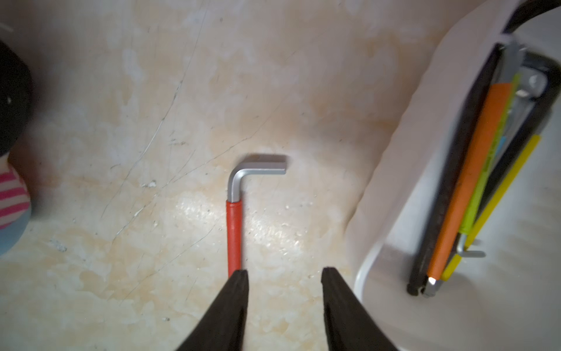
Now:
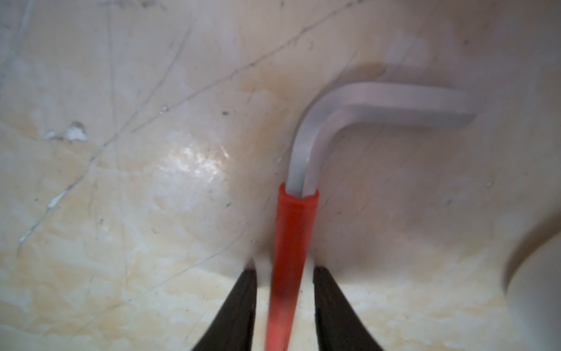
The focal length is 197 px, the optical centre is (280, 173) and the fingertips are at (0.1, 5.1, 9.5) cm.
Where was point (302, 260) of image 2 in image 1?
[239, 235]
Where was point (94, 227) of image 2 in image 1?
[150, 225]
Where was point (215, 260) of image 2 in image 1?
[203, 241]
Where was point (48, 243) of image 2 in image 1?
[128, 235]
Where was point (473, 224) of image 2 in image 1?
[317, 215]
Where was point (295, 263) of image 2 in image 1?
[235, 237]
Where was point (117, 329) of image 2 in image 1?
[148, 293]
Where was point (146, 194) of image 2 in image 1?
[175, 208]
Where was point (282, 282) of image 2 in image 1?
[231, 250]
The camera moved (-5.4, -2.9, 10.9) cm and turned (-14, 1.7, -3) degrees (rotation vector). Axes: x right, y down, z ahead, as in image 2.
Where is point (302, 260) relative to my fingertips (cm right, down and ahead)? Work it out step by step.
Same point in image 1: (239, 235)
Lens distortion: small
Corrected for the turn = (239, 235) rotated by (14, -1.7, 3) degrees = (233, 183)
Parallax in y = 183 − 260 = -77 px
Pixels from centre = 183 − 173 = 10 px
Depth = (focal length × move down − pixels from centre × move ahead) ÷ parallax = (197 × (-2.9) − 10 × 10.9) ÷ (-77) = (-571.3 − 109) ÷ (-77) = -680.3 ÷ (-77) = 8.8 cm
Right of the camera ≈ 1.0 cm
Down from the camera ≈ 3.6 cm
From the fingertips = (right, down, depth) − fingertips = (1.0, 3.6, 8.8) − (0.1, 5.1, 9.5) = (0.9, -1.5, -0.7) cm
Between the fingers? maybe
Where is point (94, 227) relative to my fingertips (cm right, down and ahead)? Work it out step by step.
Same point in image 1: (150, 225)
Lens distortion: small
Corrected for the turn = (150, 225) rotated by (14, -1.7, 3) degrees = (144, 169)
Parallax in y = 169 − 227 = -58 px
Pixels from centre = 169 − 173 = -4 px
Depth = (focal length × move down − pixels from centre × move ahead) ÷ parallax = (197 × (-2.9) − (-4) × 10.9) ÷ (-58) = (-571.3 − (-43.6)) ÷ (-58) = -527.7 ÷ (-58) = 9.1 cm
Right of the camera ≈ -8.6 cm
Down from the camera ≈ 2.3 cm
From the fingertips = (right, down, depth) − fingertips = (-8.6, 2.3, 9.1) − (0.1, 5.1, 9.5) = (-8.7, -2.8, -0.4) cm
Between the fingers? no
